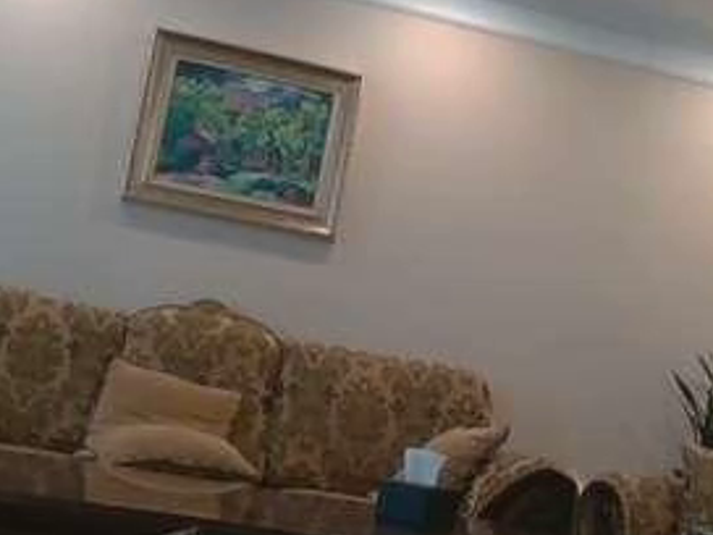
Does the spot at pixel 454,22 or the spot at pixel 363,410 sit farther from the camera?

the spot at pixel 454,22

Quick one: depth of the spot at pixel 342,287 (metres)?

3.91 m

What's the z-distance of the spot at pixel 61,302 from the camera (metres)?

3.47 m

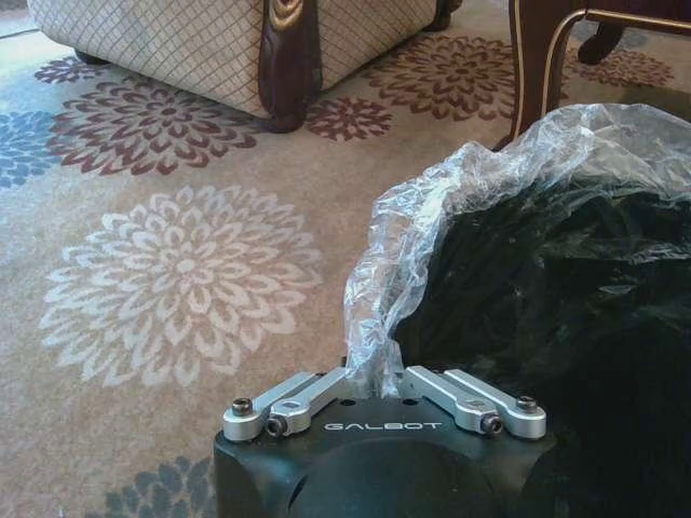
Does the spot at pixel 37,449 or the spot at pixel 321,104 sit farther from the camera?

the spot at pixel 321,104

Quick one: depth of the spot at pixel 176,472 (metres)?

0.50 m

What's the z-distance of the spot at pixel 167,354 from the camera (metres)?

0.60 m

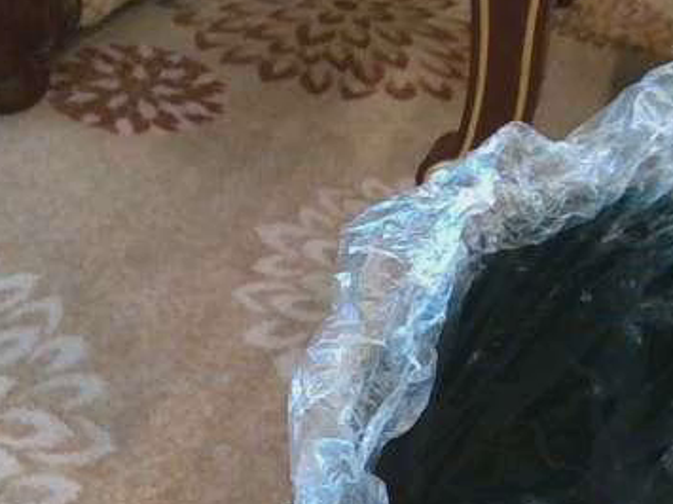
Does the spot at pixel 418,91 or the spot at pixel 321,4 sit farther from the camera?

the spot at pixel 321,4

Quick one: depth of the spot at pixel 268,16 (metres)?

1.16 m

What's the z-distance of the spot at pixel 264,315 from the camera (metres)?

0.68 m

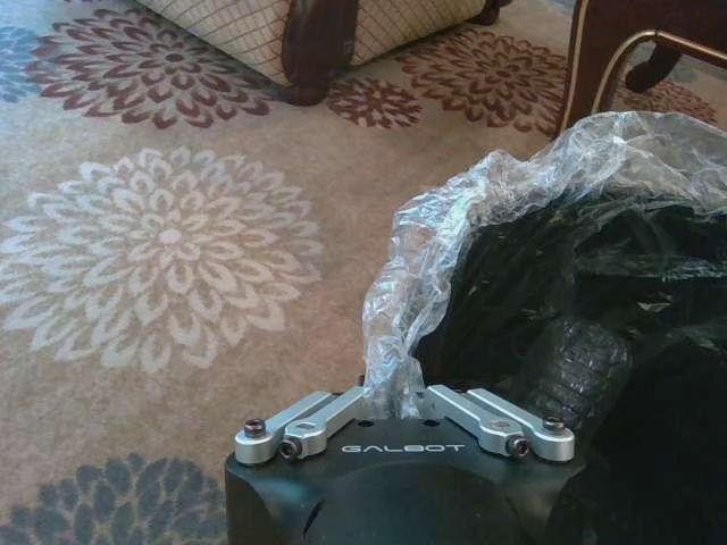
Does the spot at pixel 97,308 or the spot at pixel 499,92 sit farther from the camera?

the spot at pixel 499,92

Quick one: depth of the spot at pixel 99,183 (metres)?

0.72 m

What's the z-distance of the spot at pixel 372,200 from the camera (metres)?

0.79 m

